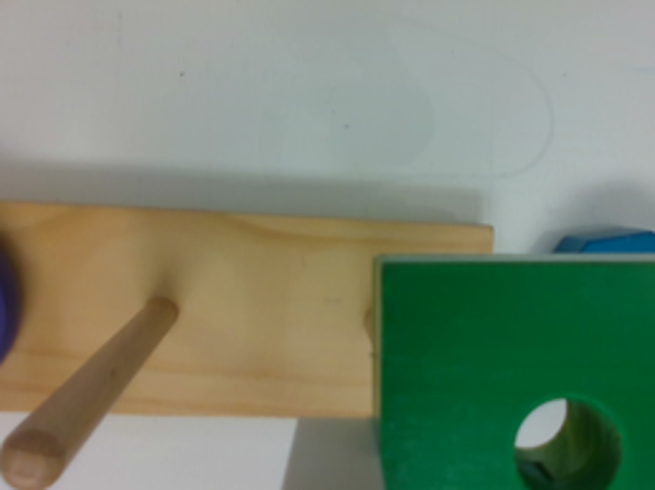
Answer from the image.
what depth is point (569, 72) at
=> 342 mm.
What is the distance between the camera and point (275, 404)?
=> 330 mm.
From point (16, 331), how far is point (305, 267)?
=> 116 mm.
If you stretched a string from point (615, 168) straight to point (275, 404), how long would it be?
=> 183 mm.
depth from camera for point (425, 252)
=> 327 mm.
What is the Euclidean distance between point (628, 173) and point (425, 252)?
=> 102 mm.
